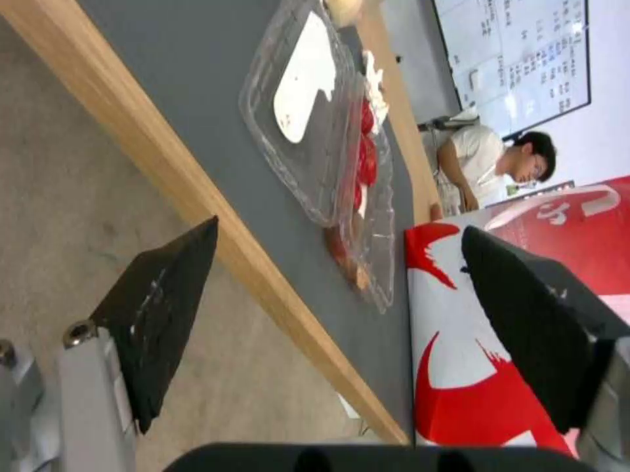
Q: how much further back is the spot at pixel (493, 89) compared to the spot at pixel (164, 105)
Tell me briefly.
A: Roughly 2767 mm.
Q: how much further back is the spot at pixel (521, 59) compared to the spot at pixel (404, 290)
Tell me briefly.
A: Roughly 2280 mm.
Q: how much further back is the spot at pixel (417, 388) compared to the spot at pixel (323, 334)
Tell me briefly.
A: Roughly 133 mm.
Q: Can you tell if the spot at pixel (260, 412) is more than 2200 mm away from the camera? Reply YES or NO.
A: NO.
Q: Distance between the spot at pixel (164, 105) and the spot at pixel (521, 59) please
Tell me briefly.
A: Around 3374 mm, point to point.
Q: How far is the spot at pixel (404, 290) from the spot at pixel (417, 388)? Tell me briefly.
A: My estimate is 107 mm.
